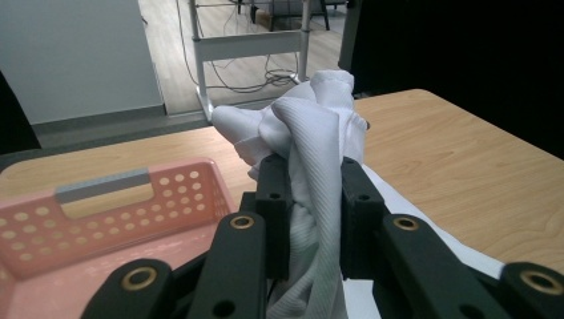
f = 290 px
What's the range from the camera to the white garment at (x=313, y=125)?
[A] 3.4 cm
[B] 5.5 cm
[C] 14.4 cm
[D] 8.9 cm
D

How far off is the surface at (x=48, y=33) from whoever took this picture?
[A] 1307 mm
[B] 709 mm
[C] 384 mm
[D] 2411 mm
A

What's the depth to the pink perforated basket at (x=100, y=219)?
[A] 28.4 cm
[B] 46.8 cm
A

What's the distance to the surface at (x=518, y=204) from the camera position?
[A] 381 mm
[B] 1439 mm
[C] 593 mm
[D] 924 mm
A

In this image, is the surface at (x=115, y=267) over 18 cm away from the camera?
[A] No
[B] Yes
B

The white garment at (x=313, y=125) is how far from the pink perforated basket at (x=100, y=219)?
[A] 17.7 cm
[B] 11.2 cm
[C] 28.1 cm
C

